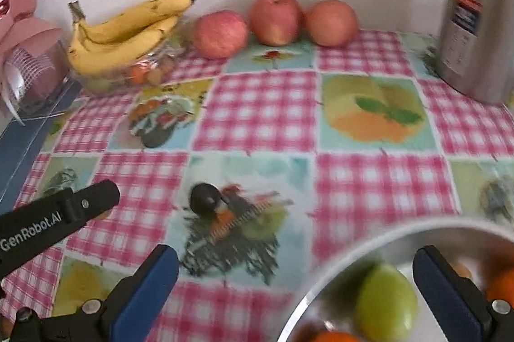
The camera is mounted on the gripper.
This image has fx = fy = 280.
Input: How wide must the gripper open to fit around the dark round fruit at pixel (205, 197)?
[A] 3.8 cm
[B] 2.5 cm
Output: [B]
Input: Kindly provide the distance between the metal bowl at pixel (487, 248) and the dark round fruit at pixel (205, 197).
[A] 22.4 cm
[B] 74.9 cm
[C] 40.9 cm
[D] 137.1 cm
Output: [A]
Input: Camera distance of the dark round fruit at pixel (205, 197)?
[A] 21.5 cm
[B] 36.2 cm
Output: [A]
